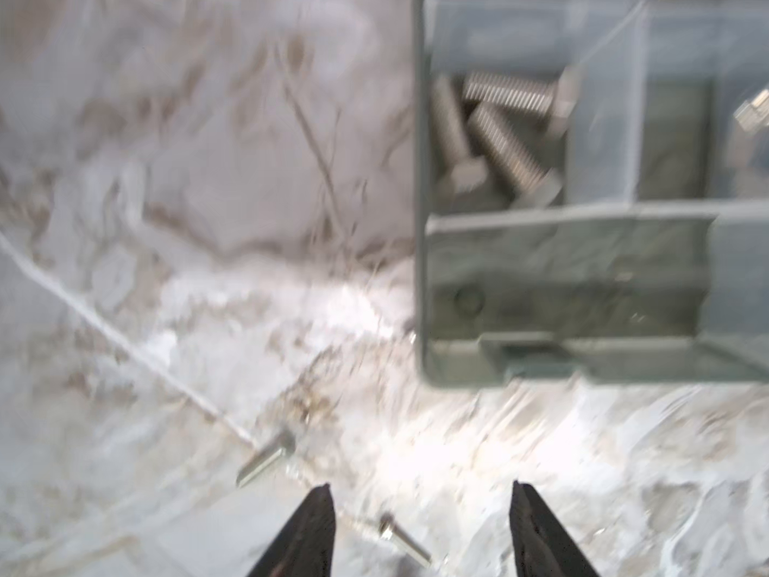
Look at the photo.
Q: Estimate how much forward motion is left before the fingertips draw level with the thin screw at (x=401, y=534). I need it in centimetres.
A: 7.0 cm
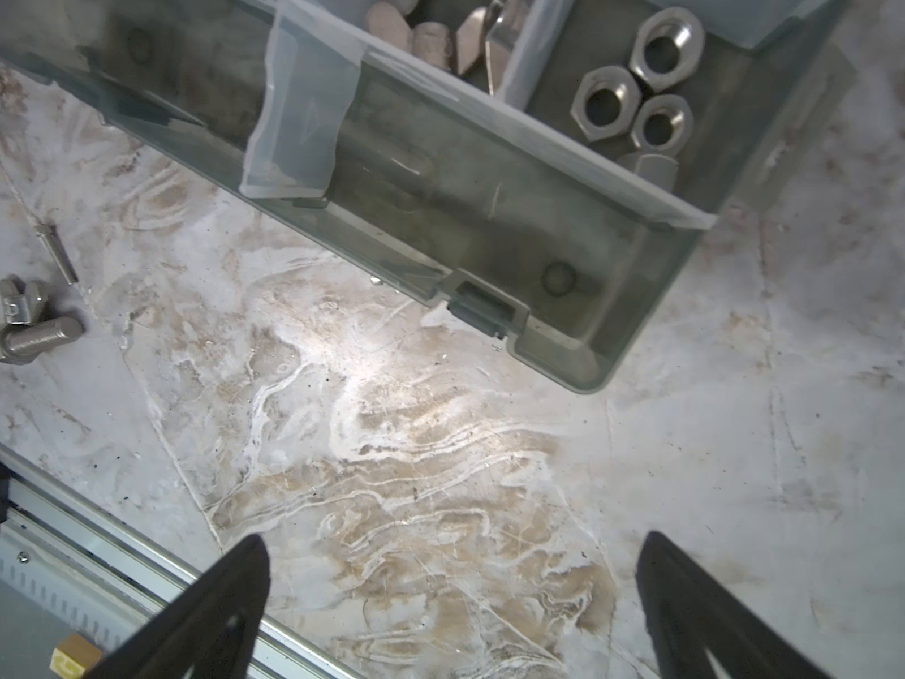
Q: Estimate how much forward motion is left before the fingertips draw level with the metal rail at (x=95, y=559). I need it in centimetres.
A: 13.9 cm
